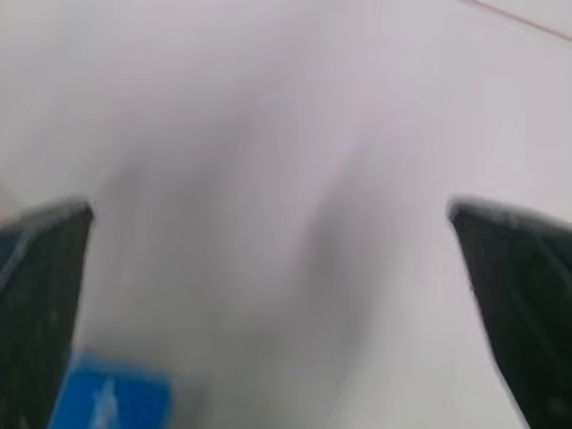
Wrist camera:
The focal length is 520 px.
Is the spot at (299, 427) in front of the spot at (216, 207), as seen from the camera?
yes
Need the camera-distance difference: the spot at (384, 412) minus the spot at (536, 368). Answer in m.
It's 0.067 m deeper.
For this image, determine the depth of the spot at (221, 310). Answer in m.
Approximately 0.159 m.
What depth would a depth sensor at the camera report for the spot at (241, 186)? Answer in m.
Roughly 0.178 m from the viewpoint.
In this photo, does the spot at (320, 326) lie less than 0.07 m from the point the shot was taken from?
no
